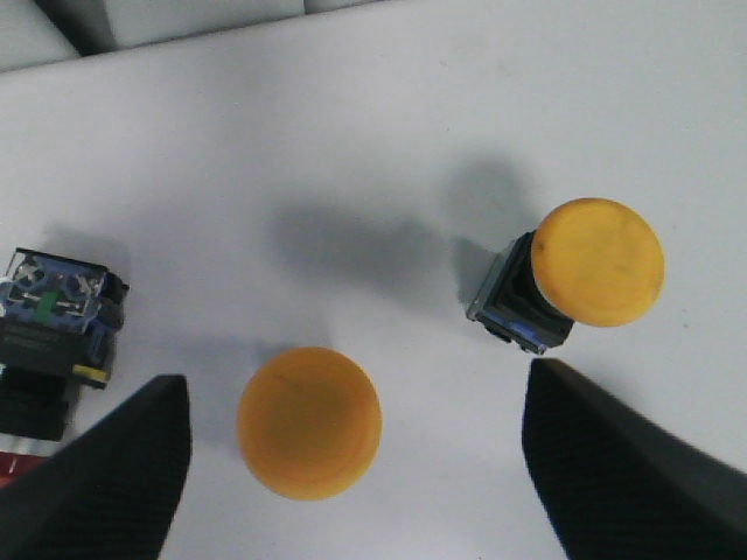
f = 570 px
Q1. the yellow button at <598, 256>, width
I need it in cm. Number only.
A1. 4.0

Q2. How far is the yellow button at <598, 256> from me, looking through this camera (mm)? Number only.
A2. 174

